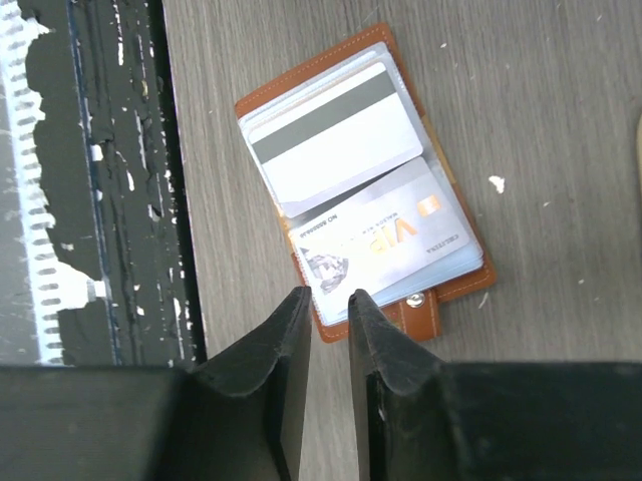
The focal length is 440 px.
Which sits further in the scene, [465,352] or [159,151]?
[159,151]

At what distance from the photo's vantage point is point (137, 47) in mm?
295

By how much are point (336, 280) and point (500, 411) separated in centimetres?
21.3

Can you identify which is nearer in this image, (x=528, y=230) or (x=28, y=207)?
(x=528, y=230)

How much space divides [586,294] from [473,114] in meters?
0.11

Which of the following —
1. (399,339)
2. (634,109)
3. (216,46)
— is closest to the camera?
(399,339)

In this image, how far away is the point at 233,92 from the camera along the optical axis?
276 mm

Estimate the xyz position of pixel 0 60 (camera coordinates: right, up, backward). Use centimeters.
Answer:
(-23.4, 13.1, -32.3)

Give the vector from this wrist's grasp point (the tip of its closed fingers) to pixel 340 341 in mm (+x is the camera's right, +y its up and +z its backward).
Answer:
(10, -40, -110)

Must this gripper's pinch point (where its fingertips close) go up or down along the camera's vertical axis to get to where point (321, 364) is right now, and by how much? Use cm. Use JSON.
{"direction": "down", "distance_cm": 5.5}

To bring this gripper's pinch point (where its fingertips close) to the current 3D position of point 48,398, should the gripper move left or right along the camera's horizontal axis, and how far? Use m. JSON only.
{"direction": "left", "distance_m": 0.023}

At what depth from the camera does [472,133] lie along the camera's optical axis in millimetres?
236

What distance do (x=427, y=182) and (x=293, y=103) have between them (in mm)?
87

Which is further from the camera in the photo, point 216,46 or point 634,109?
point 216,46

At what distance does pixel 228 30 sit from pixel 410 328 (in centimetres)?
21.4

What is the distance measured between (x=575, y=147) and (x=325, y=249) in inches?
5.64

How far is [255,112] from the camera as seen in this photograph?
254mm

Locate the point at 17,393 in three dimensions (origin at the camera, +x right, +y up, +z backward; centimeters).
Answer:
(-2.3, -1.2, -3.4)

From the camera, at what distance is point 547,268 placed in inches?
8.92

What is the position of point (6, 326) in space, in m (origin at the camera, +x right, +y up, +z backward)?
(-0.234, -0.064, -0.328)

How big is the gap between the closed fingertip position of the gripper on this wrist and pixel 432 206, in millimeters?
105

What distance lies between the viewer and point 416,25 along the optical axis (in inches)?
9.58

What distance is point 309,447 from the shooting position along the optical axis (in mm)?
266

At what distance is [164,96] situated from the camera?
29.2 cm

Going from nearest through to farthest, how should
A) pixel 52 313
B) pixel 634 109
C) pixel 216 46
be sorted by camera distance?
pixel 634 109 → pixel 216 46 → pixel 52 313

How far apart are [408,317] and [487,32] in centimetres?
16.1

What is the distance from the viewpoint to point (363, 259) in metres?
0.24
